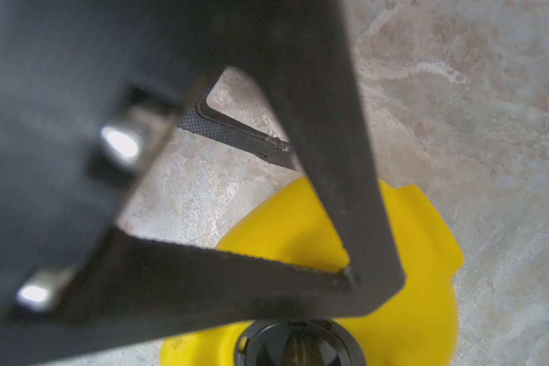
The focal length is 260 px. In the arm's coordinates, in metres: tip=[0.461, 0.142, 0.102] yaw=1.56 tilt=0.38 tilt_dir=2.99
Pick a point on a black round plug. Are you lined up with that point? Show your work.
Black round plug: at (260, 356)
Going straight down, the gripper lands at: (292, 261)
Error right in the picture ≈ -0.015 m
Error up in the picture ≈ -0.003 m
Picture right, in the arm's axes = (cos(yaw), sin(yaw)) = (cos(1.56), sin(1.56)) = (0.011, 1.000)
Picture up, in the arm's axes = (-sin(yaw), cos(yaw)) = (-1.000, 0.011)
Move = error right · picture right + error up · picture up = -0.015 · (0.011, 1.000) + (-0.003) · (-1.000, 0.011) = (0.003, -0.015) m
Goal = tip + move = (0.461, 0.142) + (0.003, -0.015) = (0.464, 0.127) m
Length of the move = √(0.003² + (-0.015)²) = 0.015 m
Lined up (within 0.02 m)? 0.015 < 0.02, so yes
